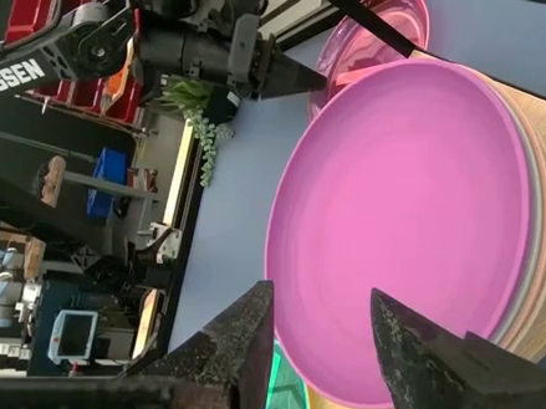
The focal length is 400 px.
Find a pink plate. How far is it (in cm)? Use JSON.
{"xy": [402, 210], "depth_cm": 24.0}
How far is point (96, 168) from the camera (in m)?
3.460
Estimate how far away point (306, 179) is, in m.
0.302
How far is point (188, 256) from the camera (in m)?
0.681
